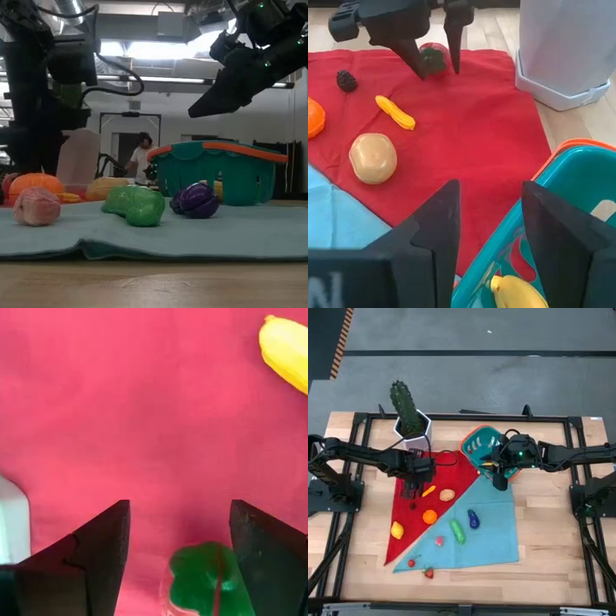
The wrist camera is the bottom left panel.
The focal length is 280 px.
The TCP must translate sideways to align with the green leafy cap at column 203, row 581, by 0.007 metres right.
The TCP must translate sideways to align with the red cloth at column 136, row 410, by 0.019 metres left.
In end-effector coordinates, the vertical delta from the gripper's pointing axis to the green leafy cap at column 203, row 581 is 0.019 metres down.
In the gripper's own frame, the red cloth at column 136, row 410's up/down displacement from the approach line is 0.037 metres up.
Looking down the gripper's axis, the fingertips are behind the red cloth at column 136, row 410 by 0.024 metres.
